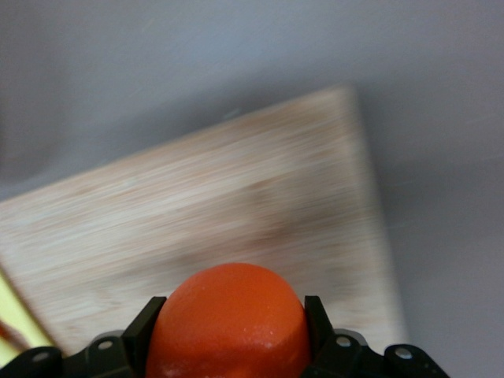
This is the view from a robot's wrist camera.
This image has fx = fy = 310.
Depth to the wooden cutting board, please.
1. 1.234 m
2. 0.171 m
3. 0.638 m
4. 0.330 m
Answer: 2. 0.171 m
